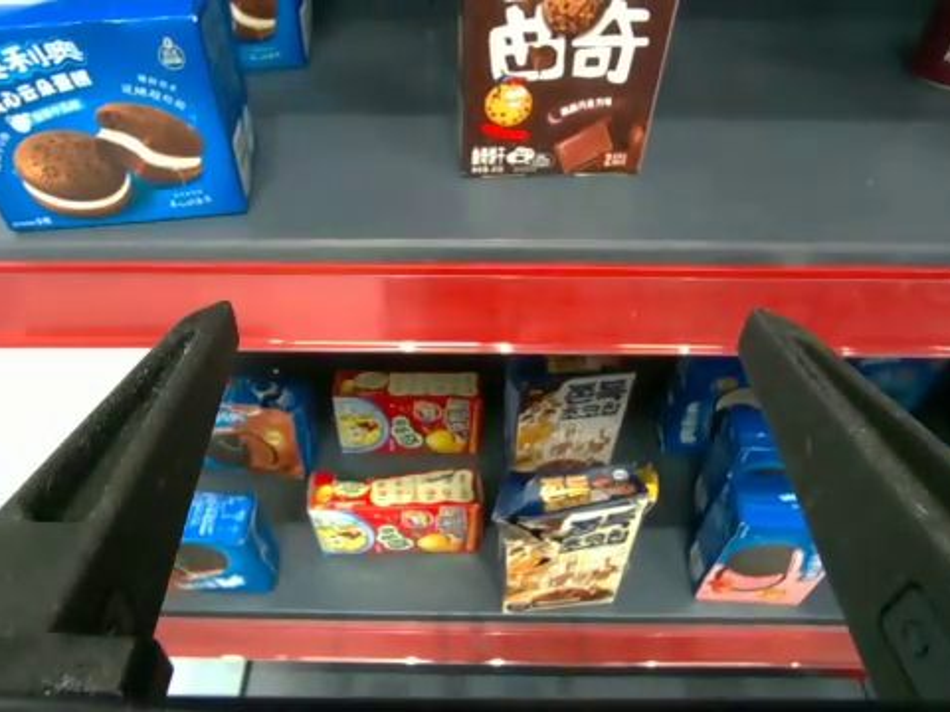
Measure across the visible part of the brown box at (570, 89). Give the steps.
Physical size ≈ 9.1 cm
Edges: (462, 89), (658, 89)
Size in the image = 658 - 462 = 196 px
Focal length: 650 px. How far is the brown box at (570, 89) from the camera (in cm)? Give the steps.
Depth = focal length · physical size / size in the image = 650 · 9.1 / 196 = 30.2 cm
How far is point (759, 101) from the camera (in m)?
0.387
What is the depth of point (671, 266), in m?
0.287
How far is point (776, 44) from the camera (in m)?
0.445
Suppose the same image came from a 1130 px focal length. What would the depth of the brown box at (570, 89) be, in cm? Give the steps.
Depth = focal length · physical size / size in the image = 1130 · 9.1 / 196 = 52.5 cm
